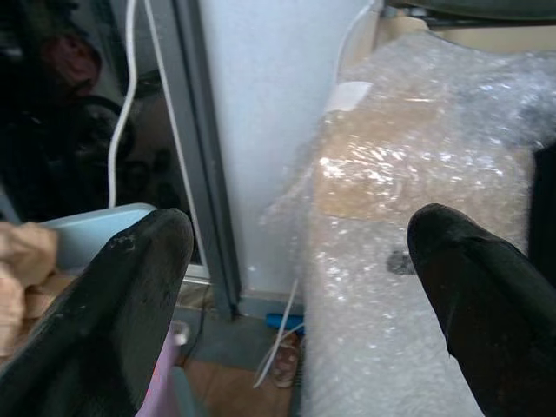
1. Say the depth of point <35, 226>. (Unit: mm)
458 millimeters
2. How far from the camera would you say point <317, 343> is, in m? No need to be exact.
0.26 meters
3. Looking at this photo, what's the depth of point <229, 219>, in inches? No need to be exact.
38 inches
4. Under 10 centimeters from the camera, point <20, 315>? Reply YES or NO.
NO
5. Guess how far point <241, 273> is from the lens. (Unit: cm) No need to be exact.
107 centimeters
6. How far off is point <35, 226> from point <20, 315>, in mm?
138 millimeters
